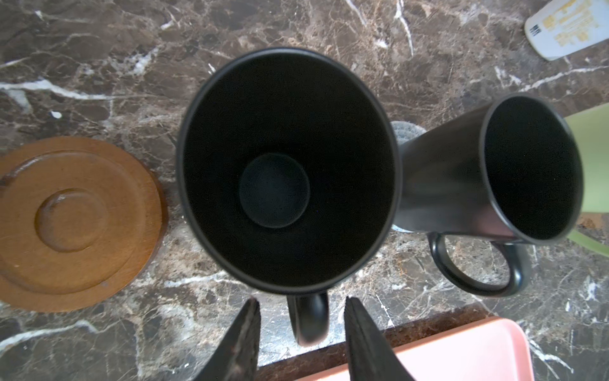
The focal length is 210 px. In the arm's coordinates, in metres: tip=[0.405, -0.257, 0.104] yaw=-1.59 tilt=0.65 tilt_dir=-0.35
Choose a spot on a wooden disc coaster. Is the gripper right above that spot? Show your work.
Wooden disc coaster: pixel (76, 224)
Going straight down, the gripper lands at: (301, 311)
Offset right in the image: about -0.139 m
Offset up in the image: about 0.036 m
Image right, in the arm's axes = (cos(yaw), sin(yaw)) = (cos(-1.59), sin(-1.59)) = (-0.019, -1.000)
Image up, in the arm's axes = (-sin(yaw), cos(yaw)) = (1.000, -0.019)
Move = offset right * image right + offset up * image up = -0.139 * (-0.019, -1.000) + 0.036 * (1.000, -0.019) = (0.039, 0.138) m
New position = tip + move = (0.405, -0.257) + (0.039, 0.138) = (0.444, -0.119) m
Length of the move = sqrt(0.039^2 + 0.138^2) = 0.143 m
Lined up (within 0.02 m)? 0.143 >= 0.02, so no
